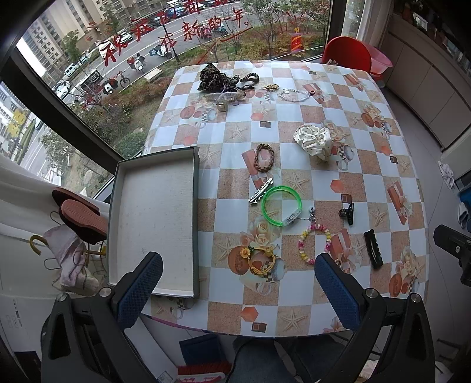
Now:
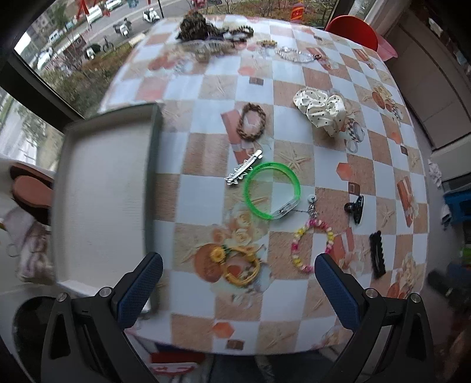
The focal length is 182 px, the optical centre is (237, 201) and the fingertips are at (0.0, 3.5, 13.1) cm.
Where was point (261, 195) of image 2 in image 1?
[274, 209]
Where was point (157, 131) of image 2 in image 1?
[197, 169]
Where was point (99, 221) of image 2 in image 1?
[153, 234]
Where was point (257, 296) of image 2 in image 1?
[275, 284]
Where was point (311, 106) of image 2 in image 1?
[305, 141]
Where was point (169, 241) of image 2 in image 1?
[209, 246]
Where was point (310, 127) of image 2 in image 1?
[307, 156]
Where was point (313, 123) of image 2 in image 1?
[309, 153]
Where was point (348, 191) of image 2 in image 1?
[341, 201]
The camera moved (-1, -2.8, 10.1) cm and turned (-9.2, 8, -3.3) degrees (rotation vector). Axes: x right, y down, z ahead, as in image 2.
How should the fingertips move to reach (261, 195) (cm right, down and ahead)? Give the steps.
In image 1: (274, 209)
Lens distortion: too large to triangulate
Depth ≈ 24.4 cm
Right of the camera = (x − centre x) × depth ÷ focal length = (261 − 237) × 24.4 ÷ 182 = 3.2 cm
Down from the camera = (y − centre y) × depth ÷ focal length = (195 − 201) × 24.4 ÷ 182 = -0.8 cm
From the fingertips = (right, down, depth) − fingertips = (3.2, -0.8, 24.4) − (0.0, 3.5, 13.1) = (3.2, -4.3, 11.3) cm
Between the fingers? no
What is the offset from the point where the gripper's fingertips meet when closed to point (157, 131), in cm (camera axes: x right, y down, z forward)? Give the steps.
In image 1: (197, 169)
Lens distortion: too large to triangulate
Depth ≈ 23.5 cm
Right of the camera ≈ -11.7 cm
Down from the camera ≈ -10.2 cm
From the fingertips = (right, down, depth) − fingertips = (-11.7, -10.2, 23.5) − (0.0, 3.5, 13.1) = (-11.7, -13.7, 10.4) cm
Between the fingers? no
